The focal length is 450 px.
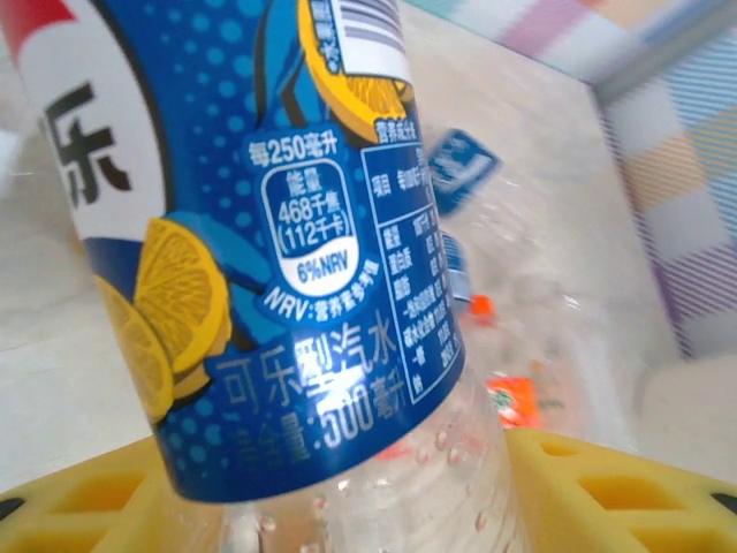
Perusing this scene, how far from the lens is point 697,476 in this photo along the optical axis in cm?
6.8

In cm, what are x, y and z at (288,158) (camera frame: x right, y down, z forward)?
(-0.9, -1.4, 5.3)

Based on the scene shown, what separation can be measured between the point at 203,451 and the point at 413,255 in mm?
37

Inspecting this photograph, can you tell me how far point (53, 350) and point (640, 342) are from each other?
576 mm

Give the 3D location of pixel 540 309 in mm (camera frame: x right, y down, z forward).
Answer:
(171, 30, 432)

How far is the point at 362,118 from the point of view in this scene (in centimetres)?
5.8

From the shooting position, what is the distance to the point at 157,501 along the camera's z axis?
0.062 metres

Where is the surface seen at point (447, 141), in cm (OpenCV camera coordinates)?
(6.8, -10.9, 36.0)

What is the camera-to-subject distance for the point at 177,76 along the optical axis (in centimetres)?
4.9

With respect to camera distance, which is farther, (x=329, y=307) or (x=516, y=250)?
(x=516, y=250)

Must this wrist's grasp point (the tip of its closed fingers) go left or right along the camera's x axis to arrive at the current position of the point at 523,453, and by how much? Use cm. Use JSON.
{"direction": "right", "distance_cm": 2.7}

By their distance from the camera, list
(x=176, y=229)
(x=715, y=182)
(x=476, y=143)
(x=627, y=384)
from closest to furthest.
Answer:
1. (x=176, y=229)
2. (x=476, y=143)
3. (x=627, y=384)
4. (x=715, y=182)

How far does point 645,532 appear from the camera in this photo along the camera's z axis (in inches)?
2.21

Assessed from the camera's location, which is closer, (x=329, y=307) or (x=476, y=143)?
(x=329, y=307)

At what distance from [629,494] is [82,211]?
0.089 meters

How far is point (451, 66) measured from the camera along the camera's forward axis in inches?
19.58

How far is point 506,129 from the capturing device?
517 millimetres

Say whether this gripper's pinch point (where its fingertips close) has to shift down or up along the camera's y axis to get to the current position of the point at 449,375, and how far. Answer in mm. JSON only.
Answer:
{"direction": "up", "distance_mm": 21}

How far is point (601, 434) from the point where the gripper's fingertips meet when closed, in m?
0.331

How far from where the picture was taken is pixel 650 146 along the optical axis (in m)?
0.686

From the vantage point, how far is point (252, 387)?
0.053 metres

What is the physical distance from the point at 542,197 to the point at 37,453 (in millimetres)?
503

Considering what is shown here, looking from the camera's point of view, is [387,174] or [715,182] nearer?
[387,174]

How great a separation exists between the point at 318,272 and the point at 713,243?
749 mm

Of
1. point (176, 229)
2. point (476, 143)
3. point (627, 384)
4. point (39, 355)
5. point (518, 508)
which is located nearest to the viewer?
point (176, 229)

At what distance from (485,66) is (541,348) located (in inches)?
13.68

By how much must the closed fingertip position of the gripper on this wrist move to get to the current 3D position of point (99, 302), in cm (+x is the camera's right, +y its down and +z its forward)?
(-14.0, -2.2, 14.5)
